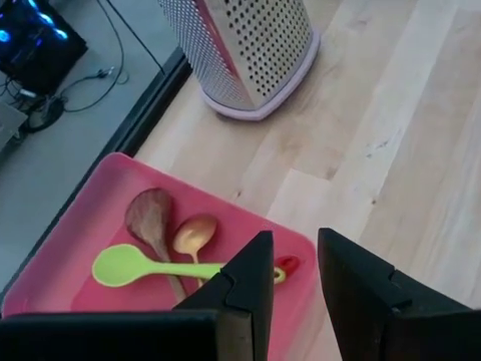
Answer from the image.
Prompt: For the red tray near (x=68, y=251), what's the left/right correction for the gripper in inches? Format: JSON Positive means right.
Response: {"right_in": -9.2}

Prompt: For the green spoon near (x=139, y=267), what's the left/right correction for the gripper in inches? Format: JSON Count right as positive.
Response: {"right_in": -5.4}

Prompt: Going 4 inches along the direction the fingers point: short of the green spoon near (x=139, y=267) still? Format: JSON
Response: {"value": true}

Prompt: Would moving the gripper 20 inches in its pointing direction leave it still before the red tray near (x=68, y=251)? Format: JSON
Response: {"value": false}

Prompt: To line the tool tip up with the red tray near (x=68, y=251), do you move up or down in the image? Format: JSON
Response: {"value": "down"}

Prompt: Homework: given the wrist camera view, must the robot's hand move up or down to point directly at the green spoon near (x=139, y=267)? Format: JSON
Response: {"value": "down"}

